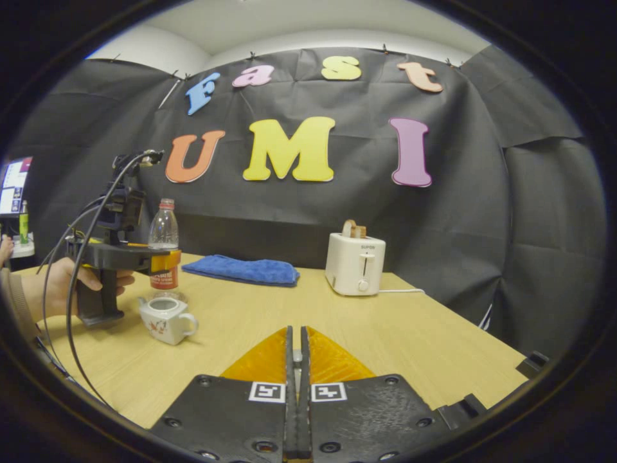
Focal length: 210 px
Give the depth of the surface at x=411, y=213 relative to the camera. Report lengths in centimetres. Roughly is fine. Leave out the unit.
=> 66
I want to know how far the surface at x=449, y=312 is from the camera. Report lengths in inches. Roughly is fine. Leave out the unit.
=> 15
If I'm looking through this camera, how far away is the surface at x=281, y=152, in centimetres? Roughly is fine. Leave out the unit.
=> 74
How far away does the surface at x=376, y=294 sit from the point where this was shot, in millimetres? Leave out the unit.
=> 511
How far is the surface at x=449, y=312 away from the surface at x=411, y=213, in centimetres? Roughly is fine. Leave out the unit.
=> 41
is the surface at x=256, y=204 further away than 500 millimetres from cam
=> Yes.
